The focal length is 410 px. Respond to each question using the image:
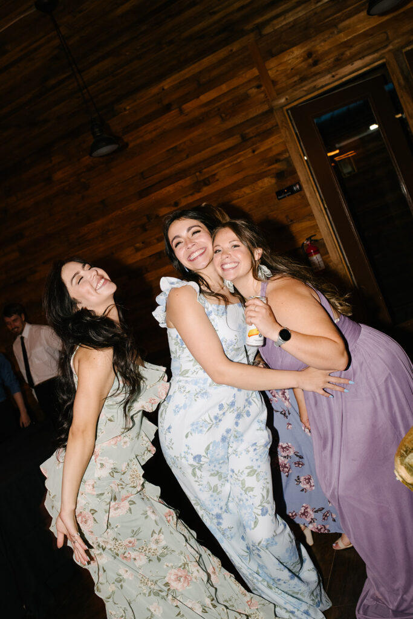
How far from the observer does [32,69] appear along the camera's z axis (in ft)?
13.4

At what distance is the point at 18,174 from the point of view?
5.49 m

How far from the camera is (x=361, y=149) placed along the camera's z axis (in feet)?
26.3

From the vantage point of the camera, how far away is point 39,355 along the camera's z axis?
174 inches

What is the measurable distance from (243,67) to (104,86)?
1.53 meters

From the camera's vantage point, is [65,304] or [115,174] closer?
[65,304]

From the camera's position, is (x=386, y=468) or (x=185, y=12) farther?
(x=185, y=12)

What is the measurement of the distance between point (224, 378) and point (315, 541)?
1406 millimetres

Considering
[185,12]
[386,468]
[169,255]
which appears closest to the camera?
[386,468]

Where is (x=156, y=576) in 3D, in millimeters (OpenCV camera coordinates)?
(-207, 1115, 1717)

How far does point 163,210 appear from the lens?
4754mm

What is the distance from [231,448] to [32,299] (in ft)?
15.2

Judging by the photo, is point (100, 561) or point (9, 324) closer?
point (100, 561)

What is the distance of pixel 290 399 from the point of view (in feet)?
6.94

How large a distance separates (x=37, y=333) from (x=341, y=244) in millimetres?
3360

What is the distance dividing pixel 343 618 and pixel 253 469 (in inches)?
29.5

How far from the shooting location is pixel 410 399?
1627 millimetres

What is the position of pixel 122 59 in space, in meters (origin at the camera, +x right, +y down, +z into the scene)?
(-0.86, -2.57, 4.22)

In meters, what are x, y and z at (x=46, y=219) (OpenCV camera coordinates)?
(-2.11, -1.19, 5.41)

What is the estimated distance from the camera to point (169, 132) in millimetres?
4625

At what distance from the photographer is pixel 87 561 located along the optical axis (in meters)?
1.58

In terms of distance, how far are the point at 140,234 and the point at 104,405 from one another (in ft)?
11.5

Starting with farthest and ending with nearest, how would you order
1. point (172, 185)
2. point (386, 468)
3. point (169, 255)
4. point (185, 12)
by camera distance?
point (172, 185), point (185, 12), point (169, 255), point (386, 468)
